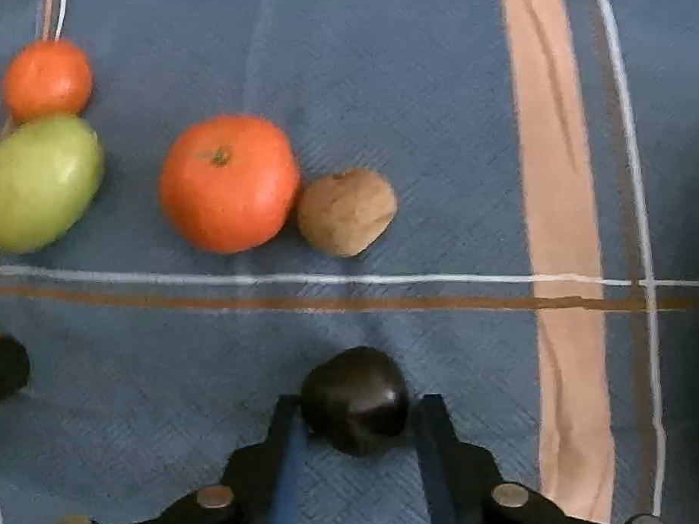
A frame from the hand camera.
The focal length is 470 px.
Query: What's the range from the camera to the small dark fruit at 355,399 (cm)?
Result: 11.7
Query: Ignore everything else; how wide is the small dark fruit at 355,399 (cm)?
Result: 2.8
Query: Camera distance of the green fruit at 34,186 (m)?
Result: 0.114
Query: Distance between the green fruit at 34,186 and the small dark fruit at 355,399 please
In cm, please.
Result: 11.3
